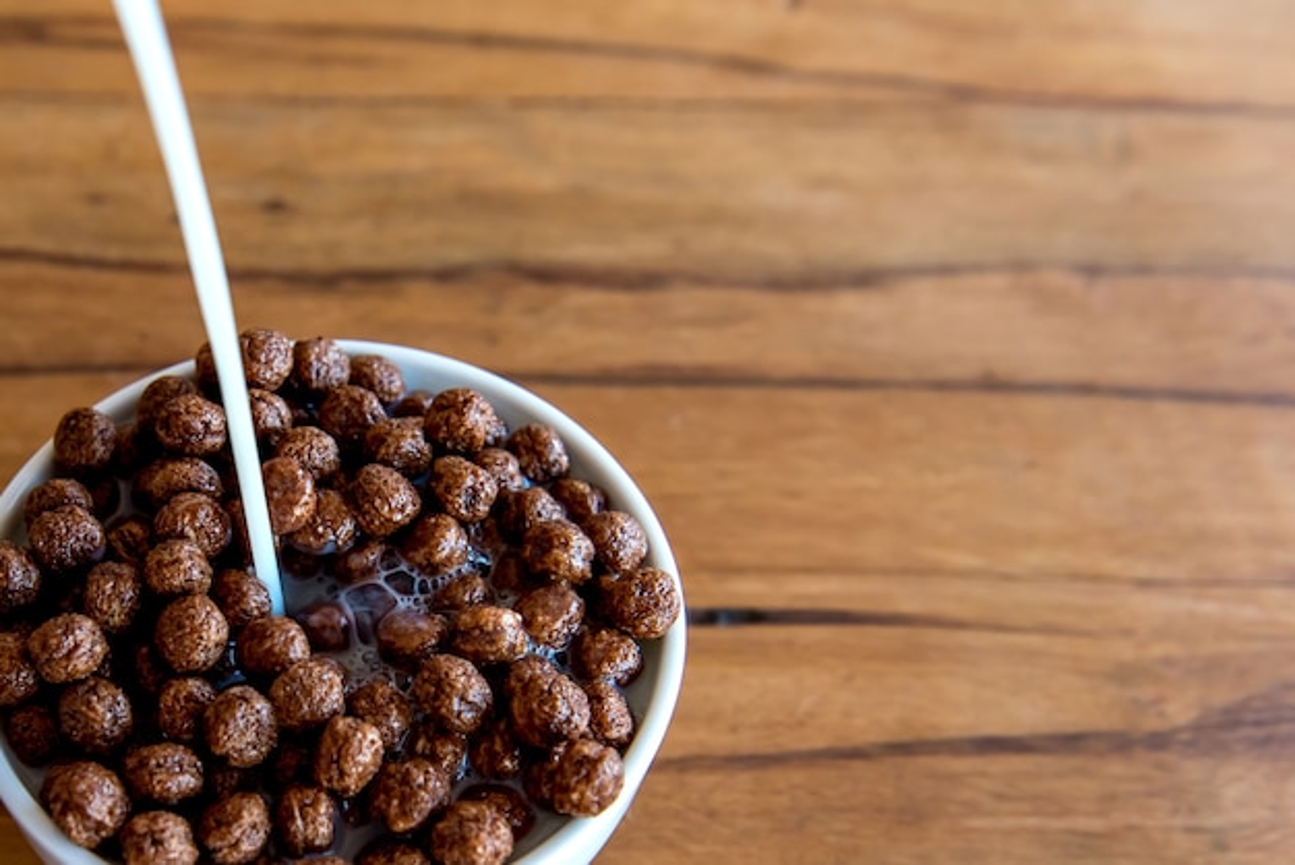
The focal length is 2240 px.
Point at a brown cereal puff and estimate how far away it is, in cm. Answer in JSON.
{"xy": [85, 801], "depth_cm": 33.6}
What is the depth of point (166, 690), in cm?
35.1
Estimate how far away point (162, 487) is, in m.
0.371
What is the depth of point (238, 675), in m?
0.363
